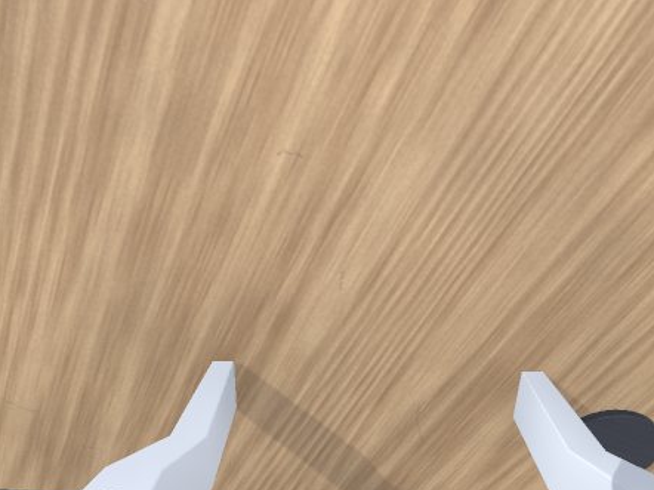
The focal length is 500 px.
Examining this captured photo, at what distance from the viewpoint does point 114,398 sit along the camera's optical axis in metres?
0.120

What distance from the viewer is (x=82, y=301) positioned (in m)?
0.106

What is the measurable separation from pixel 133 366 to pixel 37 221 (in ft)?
0.127

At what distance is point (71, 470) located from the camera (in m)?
0.134

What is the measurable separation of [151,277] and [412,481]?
0.278ft

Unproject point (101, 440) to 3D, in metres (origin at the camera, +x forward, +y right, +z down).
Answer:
(0.127, -0.058, 0.050)

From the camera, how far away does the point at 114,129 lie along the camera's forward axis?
87mm

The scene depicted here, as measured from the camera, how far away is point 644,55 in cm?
7.8

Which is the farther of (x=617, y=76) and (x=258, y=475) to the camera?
(x=258, y=475)

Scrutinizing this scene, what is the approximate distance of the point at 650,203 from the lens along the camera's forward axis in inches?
3.50

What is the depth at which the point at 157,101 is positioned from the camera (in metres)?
0.084

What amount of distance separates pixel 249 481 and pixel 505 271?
0.288ft

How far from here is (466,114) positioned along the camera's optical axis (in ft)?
0.272

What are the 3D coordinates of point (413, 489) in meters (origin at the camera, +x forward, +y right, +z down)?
(0.131, 0.023, 0.065)

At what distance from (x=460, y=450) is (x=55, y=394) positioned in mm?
100

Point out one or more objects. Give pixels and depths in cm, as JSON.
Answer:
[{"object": "coin", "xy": [626, 435], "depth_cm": 11.4}]

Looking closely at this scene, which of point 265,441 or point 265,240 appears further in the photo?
point 265,441
